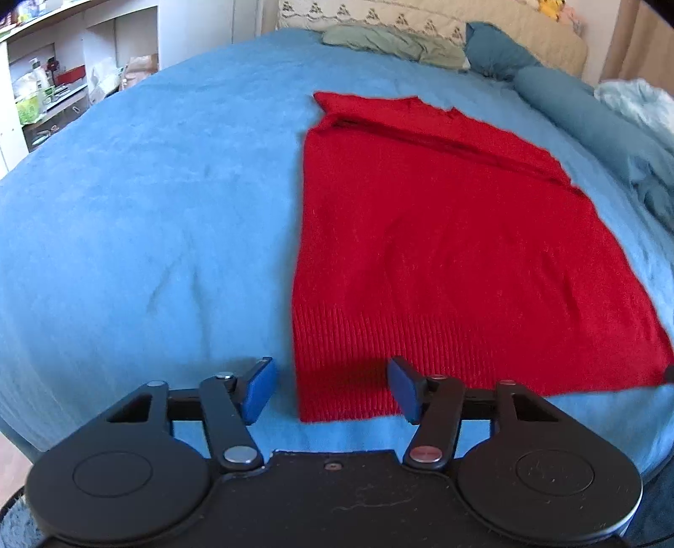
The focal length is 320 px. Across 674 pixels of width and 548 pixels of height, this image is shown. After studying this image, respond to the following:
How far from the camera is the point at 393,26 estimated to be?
115.1 cm

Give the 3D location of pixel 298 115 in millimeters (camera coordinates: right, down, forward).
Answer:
(-52, -241, 372)

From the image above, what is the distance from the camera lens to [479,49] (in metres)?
1.090

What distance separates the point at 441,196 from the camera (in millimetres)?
286

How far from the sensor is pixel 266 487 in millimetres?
52

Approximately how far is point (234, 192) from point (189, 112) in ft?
0.775

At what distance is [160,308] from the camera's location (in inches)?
6.36

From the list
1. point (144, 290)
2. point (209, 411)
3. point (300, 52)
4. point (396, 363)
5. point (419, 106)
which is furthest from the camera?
point (300, 52)

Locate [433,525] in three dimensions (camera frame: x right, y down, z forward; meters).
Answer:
(0.016, 0.039, 0.042)

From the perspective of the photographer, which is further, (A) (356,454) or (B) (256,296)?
(B) (256,296)

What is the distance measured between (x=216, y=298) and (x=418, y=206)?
18.9 centimetres

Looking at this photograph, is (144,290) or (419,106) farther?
(419,106)

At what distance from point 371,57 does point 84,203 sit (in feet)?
3.494

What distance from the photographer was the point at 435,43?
3.286 ft

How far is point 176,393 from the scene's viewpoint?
90 mm

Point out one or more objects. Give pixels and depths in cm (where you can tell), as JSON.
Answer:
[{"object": "patterned headboard cushion", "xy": [379, 16]}, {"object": "blue bed cover", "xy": [147, 210], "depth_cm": 21.1}, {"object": "red knitted garment", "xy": [442, 252], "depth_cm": 23.3}, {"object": "green pillow", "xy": [391, 42], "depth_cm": 100.1}]

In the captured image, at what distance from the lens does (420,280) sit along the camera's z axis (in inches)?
8.31

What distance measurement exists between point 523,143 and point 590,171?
246 millimetres
